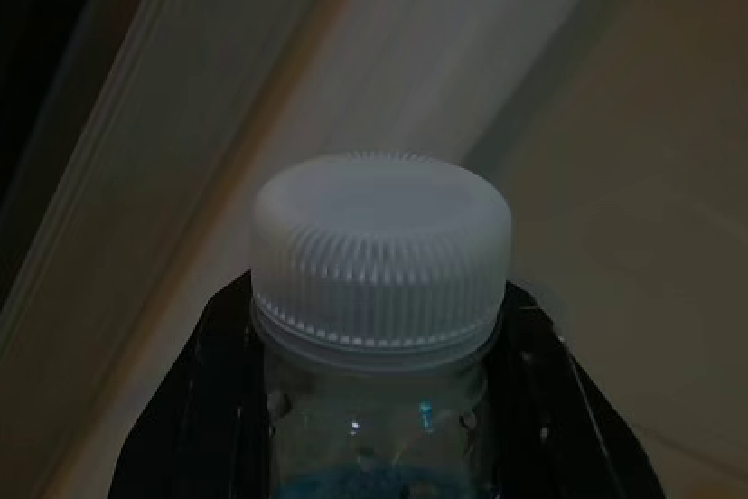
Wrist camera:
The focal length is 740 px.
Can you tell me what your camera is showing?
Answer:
A dim close-up of a clear bottle with a ridged white cap and some bluish contents, between two black gripper fingers, with a blurry pale strip and a brownish surface behind it.
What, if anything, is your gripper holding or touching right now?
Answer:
A clear bottle appears to be held between the black gripper fingers.
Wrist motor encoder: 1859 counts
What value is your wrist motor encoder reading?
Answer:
1859 counts
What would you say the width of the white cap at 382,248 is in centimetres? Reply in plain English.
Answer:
Edge to edge, the white cap at 382,248 spans 2.6 cm.
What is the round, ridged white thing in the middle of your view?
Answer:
A screw-on bottle cap
